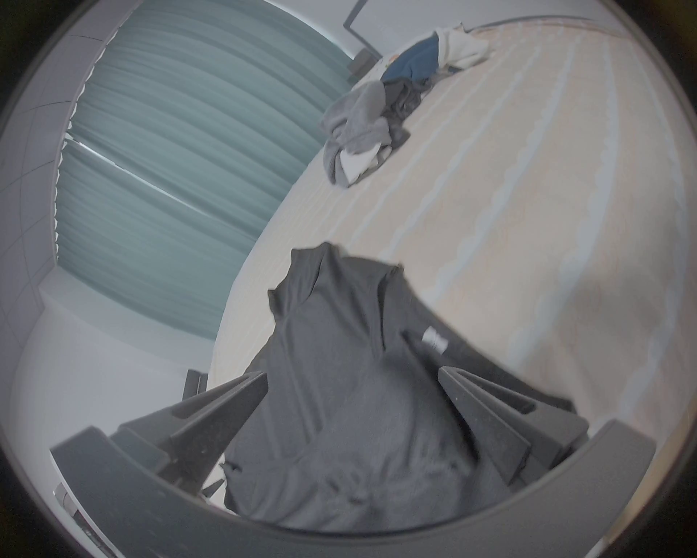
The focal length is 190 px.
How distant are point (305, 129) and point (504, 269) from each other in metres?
1.678

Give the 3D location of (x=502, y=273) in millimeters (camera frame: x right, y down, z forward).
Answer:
(108, -4, 109)

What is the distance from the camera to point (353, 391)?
158 mm

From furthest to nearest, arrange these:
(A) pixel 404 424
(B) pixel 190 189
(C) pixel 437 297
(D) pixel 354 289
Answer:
(B) pixel 190 189, (D) pixel 354 289, (C) pixel 437 297, (A) pixel 404 424

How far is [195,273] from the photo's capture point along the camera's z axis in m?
1.645

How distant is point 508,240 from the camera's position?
0.112 meters

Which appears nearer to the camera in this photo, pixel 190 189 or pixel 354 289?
pixel 354 289

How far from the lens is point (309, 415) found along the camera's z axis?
180 mm

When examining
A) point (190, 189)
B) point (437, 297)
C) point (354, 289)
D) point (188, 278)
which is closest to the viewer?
point (437, 297)

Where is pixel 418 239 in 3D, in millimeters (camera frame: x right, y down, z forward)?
(71, -40, 182)

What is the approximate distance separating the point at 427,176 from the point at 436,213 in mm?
66

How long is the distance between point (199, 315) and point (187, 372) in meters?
0.708

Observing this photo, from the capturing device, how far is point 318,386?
0.630 ft

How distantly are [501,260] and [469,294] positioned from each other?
35 mm

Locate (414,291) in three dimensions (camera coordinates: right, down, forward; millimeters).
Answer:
(59, 11, 161)

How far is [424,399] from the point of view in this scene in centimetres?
10.2

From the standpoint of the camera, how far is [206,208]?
134.5cm

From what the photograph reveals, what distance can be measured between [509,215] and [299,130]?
1650 mm

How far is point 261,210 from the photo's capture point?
1496 mm

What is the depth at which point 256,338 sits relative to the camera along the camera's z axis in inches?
16.58

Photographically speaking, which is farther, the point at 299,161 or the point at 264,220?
the point at 264,220

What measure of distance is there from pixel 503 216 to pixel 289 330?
0.305 m

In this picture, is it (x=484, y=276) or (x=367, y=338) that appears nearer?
(x=484, y=276)
